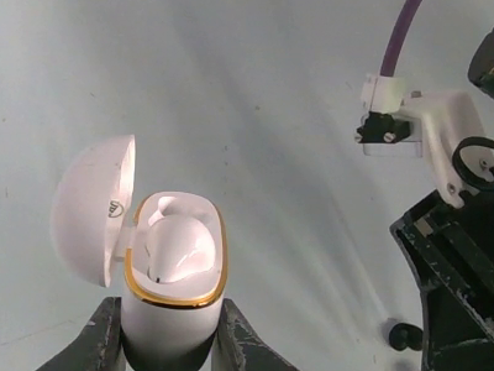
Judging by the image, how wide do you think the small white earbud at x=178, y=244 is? about 15 millimetres
